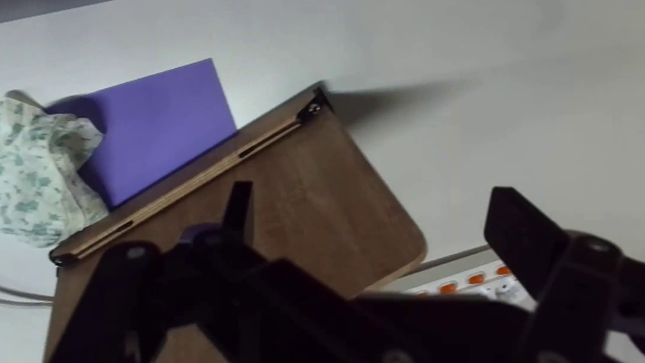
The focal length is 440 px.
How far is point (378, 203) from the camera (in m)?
0.394
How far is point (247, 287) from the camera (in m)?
0.091
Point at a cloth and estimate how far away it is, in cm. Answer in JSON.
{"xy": [44, 204], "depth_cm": 50.6}
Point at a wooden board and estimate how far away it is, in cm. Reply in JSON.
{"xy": [334, 224], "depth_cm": 40.0}
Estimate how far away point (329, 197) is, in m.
0.426
